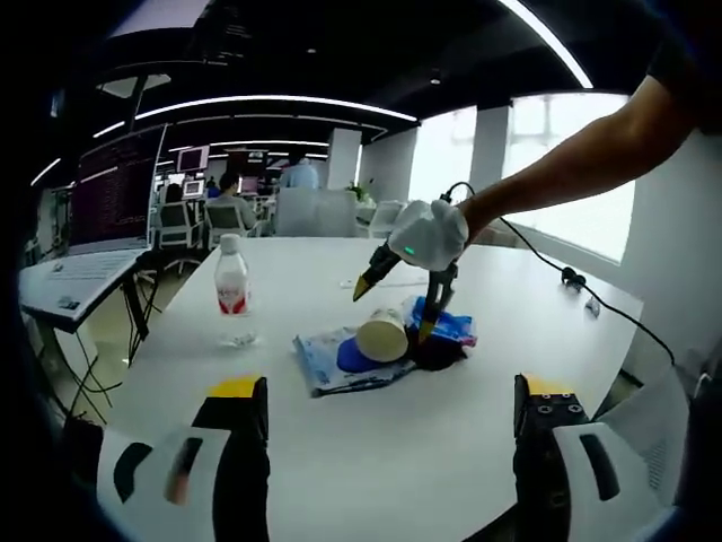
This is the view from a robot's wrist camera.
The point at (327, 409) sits two hundred fifty-eight millimetres from the camera.
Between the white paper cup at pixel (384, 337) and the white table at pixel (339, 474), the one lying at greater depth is the white paper cup.
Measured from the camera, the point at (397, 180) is four thousand nine hundred twelve millimetres away.
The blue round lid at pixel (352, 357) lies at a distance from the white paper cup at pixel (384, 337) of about sixty millimetres.
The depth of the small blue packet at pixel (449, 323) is four hundred twelve millimetres.
